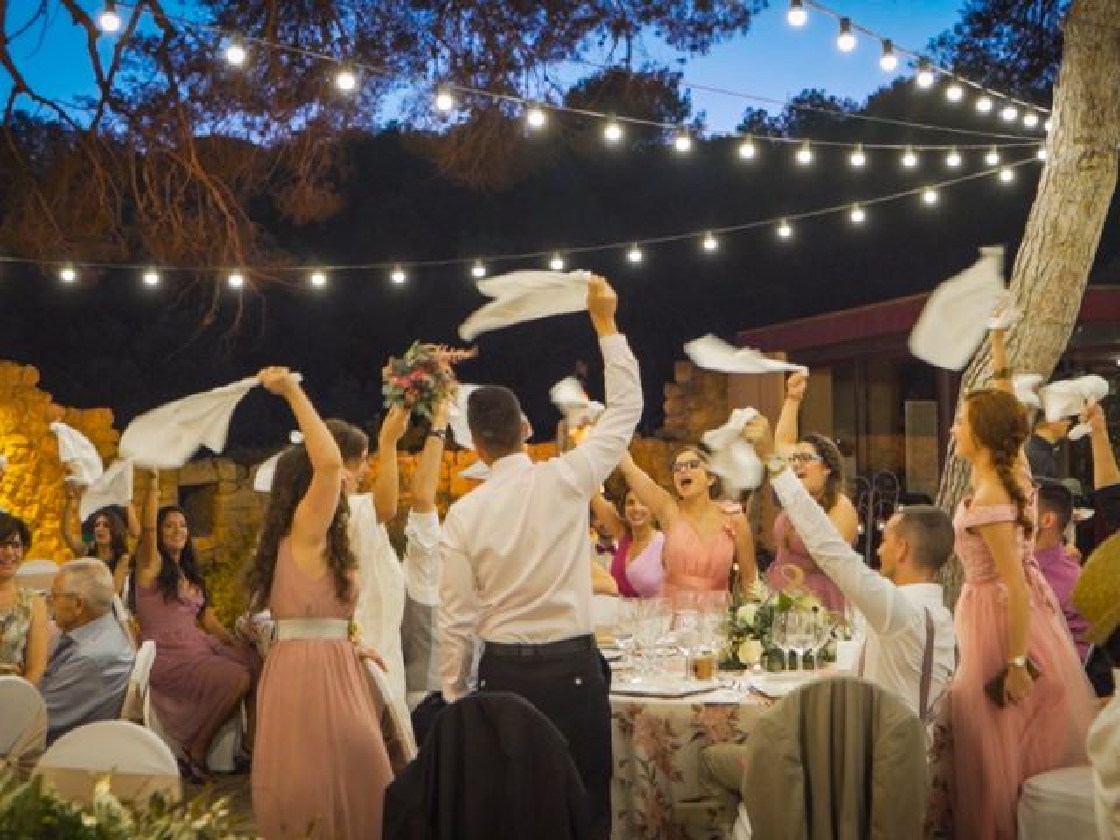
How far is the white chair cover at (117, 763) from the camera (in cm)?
277.0
